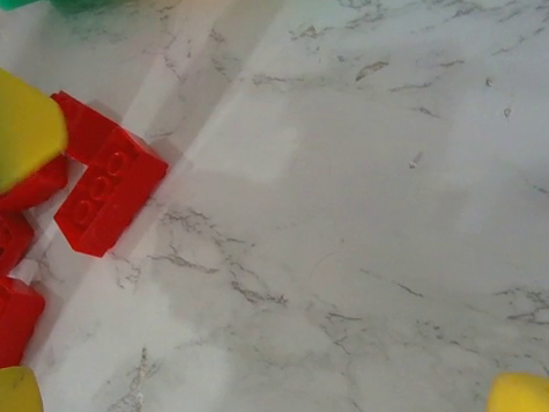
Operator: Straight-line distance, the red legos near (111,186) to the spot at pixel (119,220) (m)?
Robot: ~0.019 meters.
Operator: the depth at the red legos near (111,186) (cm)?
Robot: ~23.5 centimeters.
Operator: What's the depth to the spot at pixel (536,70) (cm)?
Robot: ~16.5 centimeters.
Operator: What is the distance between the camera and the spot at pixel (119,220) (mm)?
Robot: ~242 millimeters.
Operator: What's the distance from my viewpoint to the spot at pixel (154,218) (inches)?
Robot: ~9.4 inches.
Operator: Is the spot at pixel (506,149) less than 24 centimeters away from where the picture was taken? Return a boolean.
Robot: True
